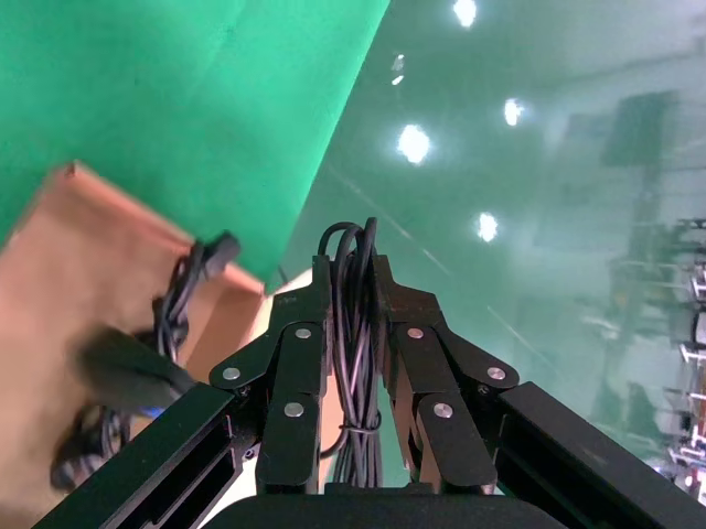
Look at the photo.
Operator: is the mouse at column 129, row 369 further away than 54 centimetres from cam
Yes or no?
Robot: No
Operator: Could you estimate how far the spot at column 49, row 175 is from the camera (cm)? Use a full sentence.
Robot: The distance from the camera to the spot at column 49, row 175 is 30.1 centimetres.
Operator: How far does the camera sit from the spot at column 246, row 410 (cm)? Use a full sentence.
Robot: The photo places the spot at column 246, row 410 at a depth of 9.7 centimetres.
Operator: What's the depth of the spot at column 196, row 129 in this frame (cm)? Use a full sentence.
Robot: The camera is separated from the spot at column 196, row 129 by 37.4 centimetres.
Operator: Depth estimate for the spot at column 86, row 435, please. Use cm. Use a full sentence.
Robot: Measured from the camera, the spot at column 86, row 435 is 32.7 centimetres away.
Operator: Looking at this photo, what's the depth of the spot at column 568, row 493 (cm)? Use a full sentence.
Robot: Looking through the camera, the spot at column 568, row 493 is about 8.6 centimetres away.
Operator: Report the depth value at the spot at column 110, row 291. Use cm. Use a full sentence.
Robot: The distance between the lens and the spot at column 110, row 291 is 33.6 centimetres.
